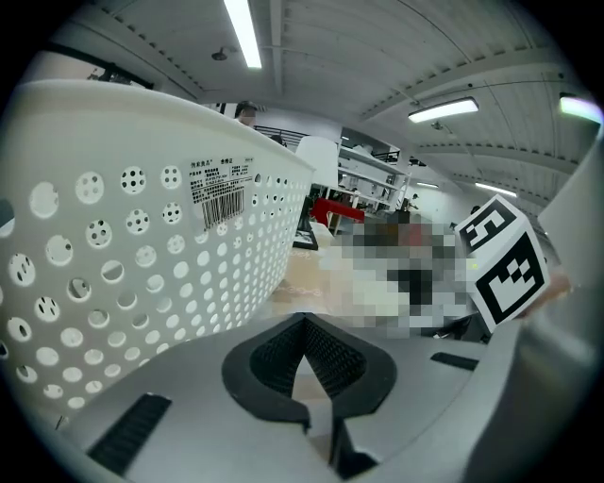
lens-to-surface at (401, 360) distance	5.9 inches
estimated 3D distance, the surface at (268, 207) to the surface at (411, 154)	188.9 inches
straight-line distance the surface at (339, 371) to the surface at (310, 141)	23.8 inches
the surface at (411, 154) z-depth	116.3 inches
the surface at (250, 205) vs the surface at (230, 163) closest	The surface at (230, 163)
